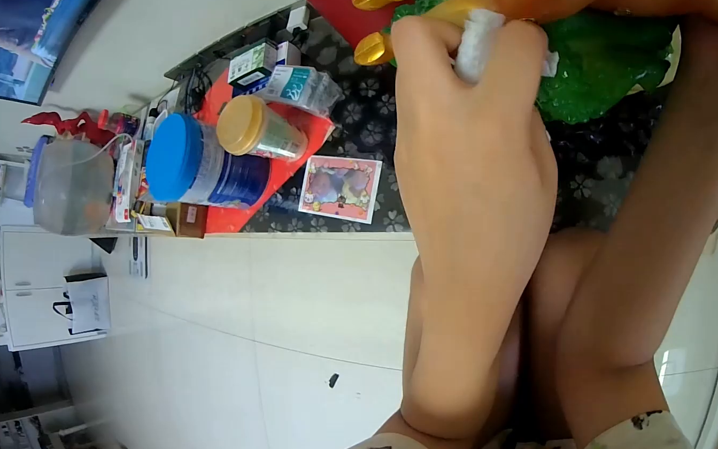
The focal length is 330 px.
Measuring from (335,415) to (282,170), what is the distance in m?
0.79

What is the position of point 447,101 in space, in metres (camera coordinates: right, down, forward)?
(0.031, -0.046, 0.112)

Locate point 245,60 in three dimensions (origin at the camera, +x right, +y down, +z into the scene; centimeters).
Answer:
(-19.7, -27.4, 48.0)

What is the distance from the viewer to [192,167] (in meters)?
0.40

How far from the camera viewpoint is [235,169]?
0.46 meters

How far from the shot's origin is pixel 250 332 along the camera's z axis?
112.3cm

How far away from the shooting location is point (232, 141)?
1.307 ft

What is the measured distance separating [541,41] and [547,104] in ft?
0.14

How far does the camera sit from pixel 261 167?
0.51m

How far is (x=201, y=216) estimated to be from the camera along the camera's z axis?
607mm

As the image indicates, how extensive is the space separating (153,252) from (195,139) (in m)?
1.42

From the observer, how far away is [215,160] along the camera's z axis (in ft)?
1.40

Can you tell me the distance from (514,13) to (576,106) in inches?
2.30

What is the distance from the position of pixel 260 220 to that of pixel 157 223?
0.742 feet

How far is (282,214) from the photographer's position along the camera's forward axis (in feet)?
1.71

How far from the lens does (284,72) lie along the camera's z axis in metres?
0.44

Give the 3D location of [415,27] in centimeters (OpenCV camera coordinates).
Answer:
(1.9, -7.6, 10.9)
